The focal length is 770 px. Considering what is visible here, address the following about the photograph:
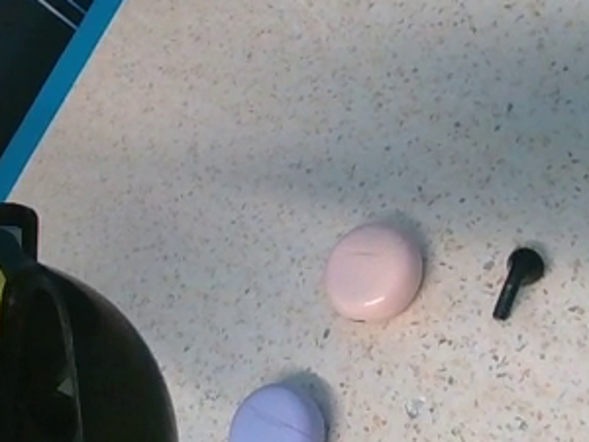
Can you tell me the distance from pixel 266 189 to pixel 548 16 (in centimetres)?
17.8

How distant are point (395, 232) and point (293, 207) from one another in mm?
87

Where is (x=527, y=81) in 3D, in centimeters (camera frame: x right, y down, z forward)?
(11.2, -6.8, 39.4)

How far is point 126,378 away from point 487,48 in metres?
0.365

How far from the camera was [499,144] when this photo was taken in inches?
15.16

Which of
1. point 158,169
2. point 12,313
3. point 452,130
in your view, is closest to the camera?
point 12,313

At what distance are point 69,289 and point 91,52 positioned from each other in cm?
66.6

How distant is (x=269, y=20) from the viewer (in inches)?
21.53

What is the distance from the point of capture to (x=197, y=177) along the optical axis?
51.2cm

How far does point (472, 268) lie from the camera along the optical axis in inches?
14.22

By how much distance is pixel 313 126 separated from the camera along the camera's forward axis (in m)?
0.469

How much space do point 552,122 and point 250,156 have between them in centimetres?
18.8

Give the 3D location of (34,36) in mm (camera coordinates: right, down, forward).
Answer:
(-257, -184, 734)

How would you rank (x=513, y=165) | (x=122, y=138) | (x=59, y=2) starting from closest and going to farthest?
(x=513, y=165) → (x=122, y=138) → (x=59, y=2)

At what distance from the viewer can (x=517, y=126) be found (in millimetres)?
384

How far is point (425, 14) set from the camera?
18.01 inches

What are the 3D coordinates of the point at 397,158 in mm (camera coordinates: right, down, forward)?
(53, -33, 418)

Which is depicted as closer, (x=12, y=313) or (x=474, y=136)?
(x=12, y=313)

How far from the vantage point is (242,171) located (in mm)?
489

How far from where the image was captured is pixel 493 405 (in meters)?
0.326

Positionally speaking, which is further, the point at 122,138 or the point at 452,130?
the point at 122,138
